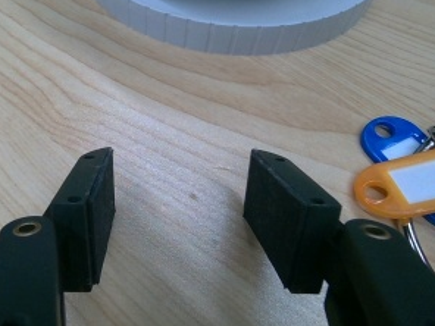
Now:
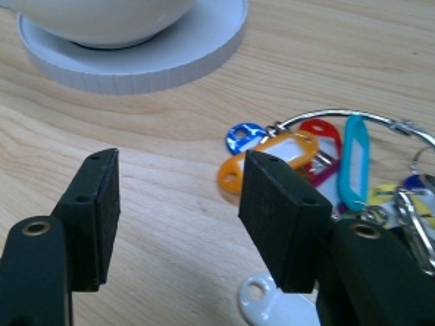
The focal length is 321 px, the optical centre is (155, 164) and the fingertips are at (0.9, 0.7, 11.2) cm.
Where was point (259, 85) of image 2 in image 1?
[400, 66]
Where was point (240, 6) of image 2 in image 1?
out of view
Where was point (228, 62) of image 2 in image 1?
[355, 29]
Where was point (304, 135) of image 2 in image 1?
out of view
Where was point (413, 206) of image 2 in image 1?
out of view
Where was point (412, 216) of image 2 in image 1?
out of view
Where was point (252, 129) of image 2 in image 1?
[399, 127]
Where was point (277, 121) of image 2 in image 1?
out of view
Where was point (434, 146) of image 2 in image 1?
out of view
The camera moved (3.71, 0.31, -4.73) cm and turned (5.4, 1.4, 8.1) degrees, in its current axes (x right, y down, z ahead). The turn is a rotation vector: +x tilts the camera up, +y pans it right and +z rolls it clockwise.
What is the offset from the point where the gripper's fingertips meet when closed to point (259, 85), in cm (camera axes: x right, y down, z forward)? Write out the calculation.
In image 1: (400, 66)
Lens distortion: small
With the camera's turn undone = (400, 66) rotated by (-5.4, -1.4, -8.1) degrees = (368, 68)
Parallax in x = 368 - 259 = 109 px
Pixels from centre = 368 - 155 = 213 px
Depth = (focal length · move right - pixels from centre · move ahead) / parallax = (321 · 3.71 - 213 · (-4.73)) / 109 = (1190.91 - (-1007.49)) / 109 = 2198.4 / 109 = 20.2 cm
Right of the camera = (x - centre x) · depth / focal length = (259 - 155) · 20.2 / 321 = 6.5 cm
Down from the camera = (y - centre y) · depth / focal length = (85 - 164) · 20.2 / 321 = -5.0 cm
Offset = (right, down, depth) - fingertips = (6.5, -5.0, 20.2) - (0.9, 0.7, 11.2) = (5.6, -5.7, 9.0) cm
Between the fingers? no
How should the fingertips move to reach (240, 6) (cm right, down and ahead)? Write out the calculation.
In image 1: out of view, so can't triangulate
Depth ≈ 22.9 cm
Right of the camera = (x - centre x) · depth / focal length = (240 - 155) · 22.9 / 321 = 6.1 cm
Down from the camera = (y - centre y) · depth / focal length = (6 - 164) · 22.9 / 321 = -11.3 cm
Offset = (right, down, depth) - fingertips = (6.1, -11.3, 22.9) - (0.9, 0.7, 11.2) = (5.2, -12.0, 11.7) cm
Between the fingers? no
